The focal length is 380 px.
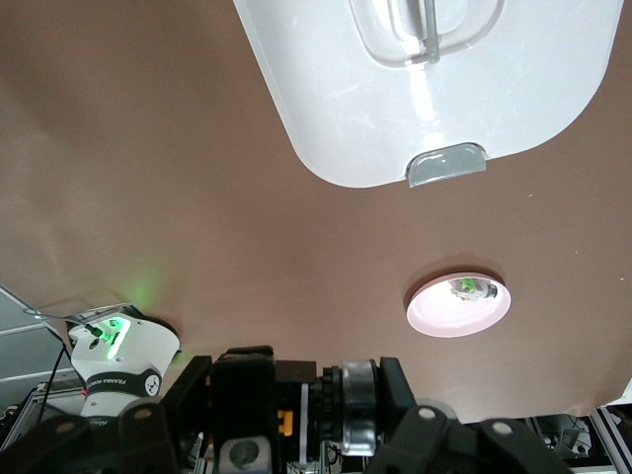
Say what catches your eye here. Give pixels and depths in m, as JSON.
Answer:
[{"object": "switch", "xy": [287, 423], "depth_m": 0.133}]

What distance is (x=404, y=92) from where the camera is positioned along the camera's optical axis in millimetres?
279

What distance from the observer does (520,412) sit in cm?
107.3

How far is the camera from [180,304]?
0.716 metres

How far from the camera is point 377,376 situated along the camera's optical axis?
0.147 m

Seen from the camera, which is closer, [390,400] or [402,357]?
[390,400]

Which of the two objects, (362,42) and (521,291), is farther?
(521,291)

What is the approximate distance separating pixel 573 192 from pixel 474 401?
704mm

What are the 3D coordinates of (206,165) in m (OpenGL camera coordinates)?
(-0.147, 0.099, -0.500)

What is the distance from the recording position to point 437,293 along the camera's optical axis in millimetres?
673

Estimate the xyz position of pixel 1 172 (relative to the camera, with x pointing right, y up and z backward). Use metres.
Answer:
(-0.426, 0.092, -0.509)

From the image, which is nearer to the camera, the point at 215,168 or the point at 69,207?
the point at 215,168

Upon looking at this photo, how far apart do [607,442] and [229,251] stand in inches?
43.66

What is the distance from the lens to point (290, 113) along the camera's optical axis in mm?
292

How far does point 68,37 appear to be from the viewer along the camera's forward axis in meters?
0.393

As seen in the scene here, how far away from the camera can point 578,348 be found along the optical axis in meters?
0.827

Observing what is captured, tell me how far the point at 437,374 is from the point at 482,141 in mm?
742

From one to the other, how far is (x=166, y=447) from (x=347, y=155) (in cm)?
26.4
